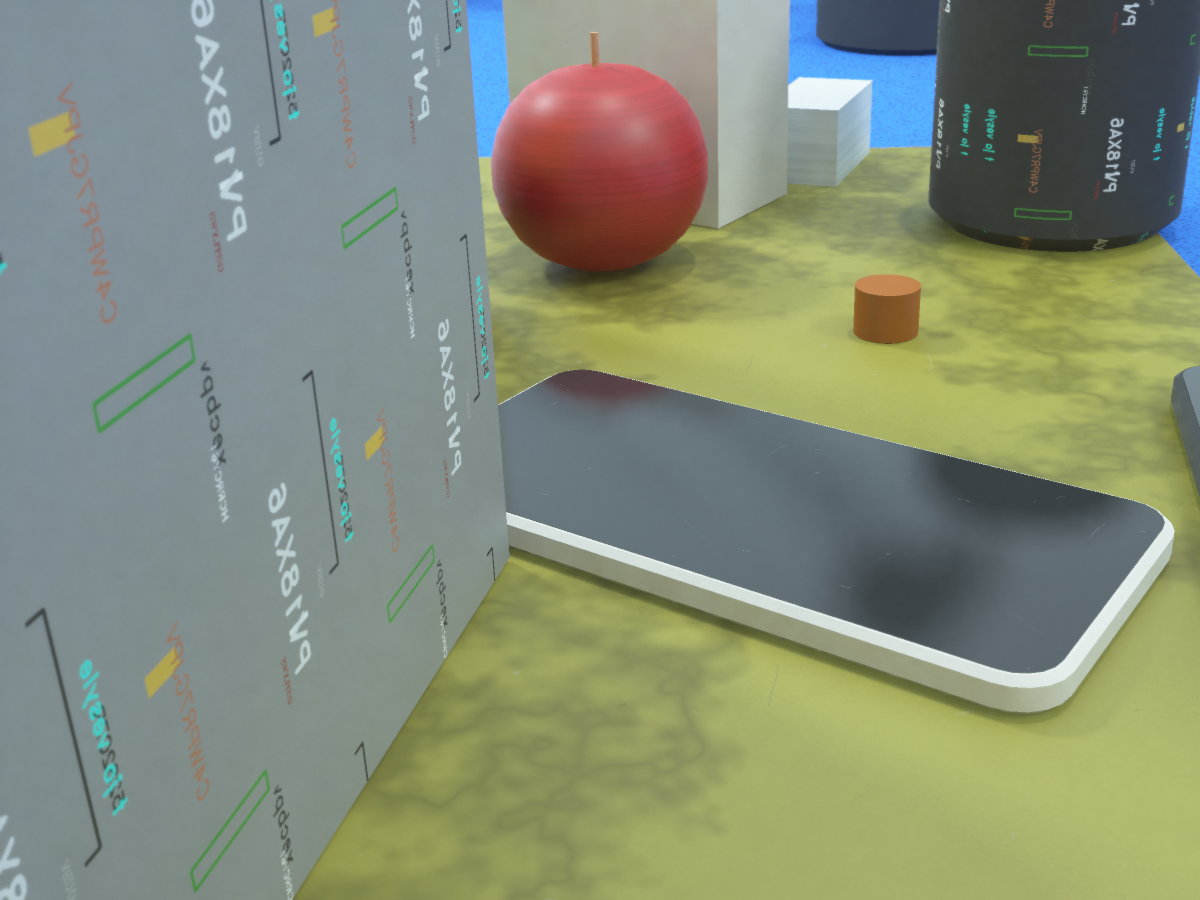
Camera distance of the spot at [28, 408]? 14.7 cm
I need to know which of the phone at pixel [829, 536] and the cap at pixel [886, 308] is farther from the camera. the cap
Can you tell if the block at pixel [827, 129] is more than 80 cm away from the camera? no
